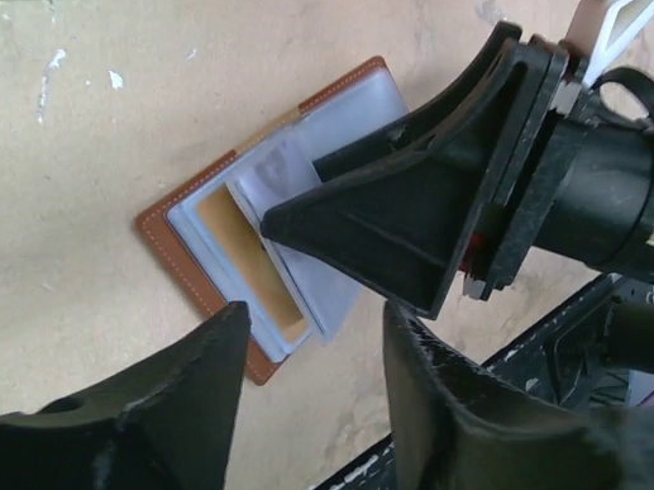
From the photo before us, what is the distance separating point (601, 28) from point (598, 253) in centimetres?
8.2

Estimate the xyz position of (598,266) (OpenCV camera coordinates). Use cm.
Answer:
(10.8, 0.9, 19.2)

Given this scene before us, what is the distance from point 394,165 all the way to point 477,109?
35 mm

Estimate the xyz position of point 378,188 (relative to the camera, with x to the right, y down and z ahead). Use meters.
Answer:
(0.020, -0.021, 0.184)

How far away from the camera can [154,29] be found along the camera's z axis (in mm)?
212

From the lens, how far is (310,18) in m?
0.258

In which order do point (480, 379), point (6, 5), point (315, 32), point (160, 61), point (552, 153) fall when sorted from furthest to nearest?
point (315, 32) → point (160, 61) → point (6, 5) → point (552, 153) → point (480, 379)

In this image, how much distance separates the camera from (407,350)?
0.334 feet

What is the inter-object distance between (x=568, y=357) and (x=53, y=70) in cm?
42.2

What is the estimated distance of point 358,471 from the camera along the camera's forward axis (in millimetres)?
295

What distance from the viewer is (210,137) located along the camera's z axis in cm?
23.0

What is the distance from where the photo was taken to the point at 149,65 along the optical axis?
0.212 m

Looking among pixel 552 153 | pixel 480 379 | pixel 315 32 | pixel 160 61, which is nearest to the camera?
pixel 480 379

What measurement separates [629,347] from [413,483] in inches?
16.92

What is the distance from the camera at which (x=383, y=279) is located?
0.201 meters

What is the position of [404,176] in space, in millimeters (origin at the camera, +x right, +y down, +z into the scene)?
(28, -25, 178)

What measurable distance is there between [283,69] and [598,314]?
14.51 inches

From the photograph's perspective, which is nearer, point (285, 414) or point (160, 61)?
point (160, 61)

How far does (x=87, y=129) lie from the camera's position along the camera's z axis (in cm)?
19.9

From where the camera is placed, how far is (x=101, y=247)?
206 mm

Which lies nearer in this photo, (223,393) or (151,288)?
(223,393)

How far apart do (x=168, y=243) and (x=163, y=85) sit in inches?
2.74
